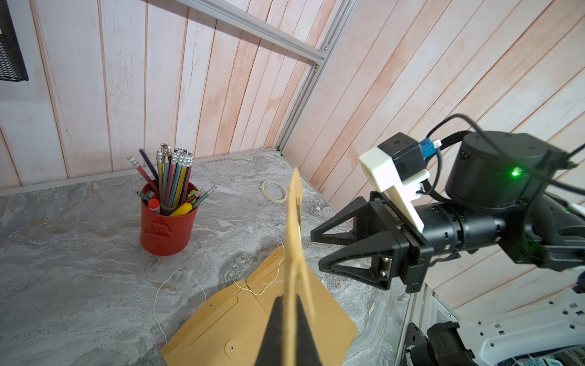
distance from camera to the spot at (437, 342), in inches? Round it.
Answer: Looks like 17 inches.
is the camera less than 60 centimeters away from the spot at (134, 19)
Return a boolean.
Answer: True
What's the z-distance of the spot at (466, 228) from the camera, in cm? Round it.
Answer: I'd estimate 21 centimeters.
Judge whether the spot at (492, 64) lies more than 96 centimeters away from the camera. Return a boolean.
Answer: False
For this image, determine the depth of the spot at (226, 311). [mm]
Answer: 380 millimeters or so.
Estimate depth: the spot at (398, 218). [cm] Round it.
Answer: About 22 centimeters.
